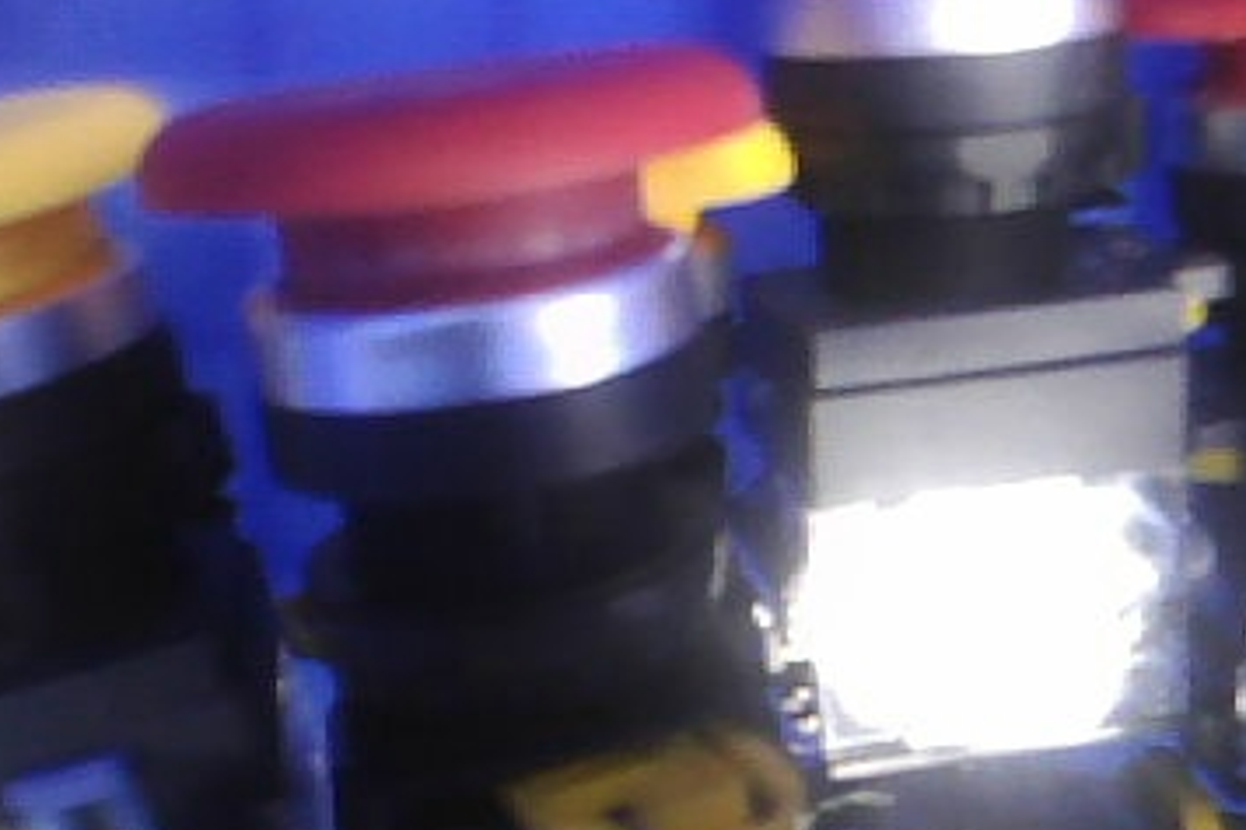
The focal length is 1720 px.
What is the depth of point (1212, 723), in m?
0.14
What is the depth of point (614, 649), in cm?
11.2
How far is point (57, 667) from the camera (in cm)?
12.3
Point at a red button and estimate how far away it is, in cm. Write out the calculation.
Location: (477, 180)
Edge pixels: (439, 70), (474, 299)
Span in the image = √((474 - 439)² + (299 - 70)²) = 232 px
Physical span ≈ 1.4 cm
Distance from the camera = focal length × physical span / span in the image = 1720 × 1.4 / 232 = 10.4 cm
